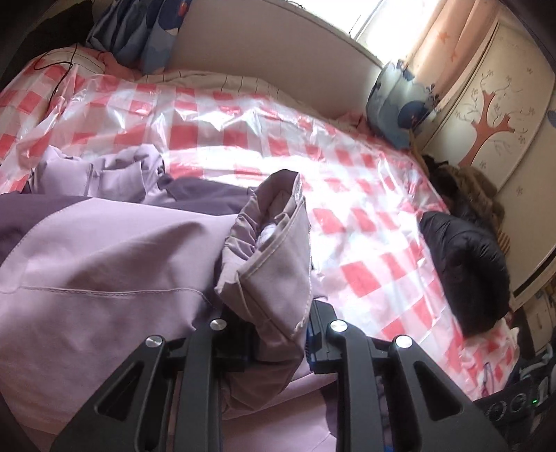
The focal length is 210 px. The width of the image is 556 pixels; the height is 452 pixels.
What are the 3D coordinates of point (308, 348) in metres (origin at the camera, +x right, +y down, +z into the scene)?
(0.011, 0.043, 0.072)

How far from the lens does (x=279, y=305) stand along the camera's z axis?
7.2 cm

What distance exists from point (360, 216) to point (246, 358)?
0.427 m

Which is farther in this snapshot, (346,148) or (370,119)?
(370,119)

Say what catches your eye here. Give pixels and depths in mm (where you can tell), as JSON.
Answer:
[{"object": "headboard", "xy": [263, 52], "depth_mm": 616}, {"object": "brown furry garment", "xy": [468, 187]}, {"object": "black padded jacket", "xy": [466, 271]}, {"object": "painted wardrobe", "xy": [497, 115]}]

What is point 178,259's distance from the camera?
11.3 cm

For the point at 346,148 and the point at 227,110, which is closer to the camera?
the point at 227,110

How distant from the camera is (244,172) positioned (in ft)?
1.245

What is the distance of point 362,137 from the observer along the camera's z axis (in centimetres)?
87.2

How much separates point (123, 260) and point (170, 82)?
689 millimetres

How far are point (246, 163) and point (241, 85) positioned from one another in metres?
0.442

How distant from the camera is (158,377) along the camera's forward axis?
0.160 ft

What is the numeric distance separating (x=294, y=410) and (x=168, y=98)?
64.7 centimetres

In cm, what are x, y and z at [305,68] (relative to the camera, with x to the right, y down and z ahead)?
(11.3, -71.9, 72.0)

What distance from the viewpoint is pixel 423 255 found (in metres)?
0.441

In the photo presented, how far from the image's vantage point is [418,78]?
72.7cm

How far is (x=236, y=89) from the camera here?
595 mm

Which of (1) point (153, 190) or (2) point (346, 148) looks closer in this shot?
(1) point (153, 190)
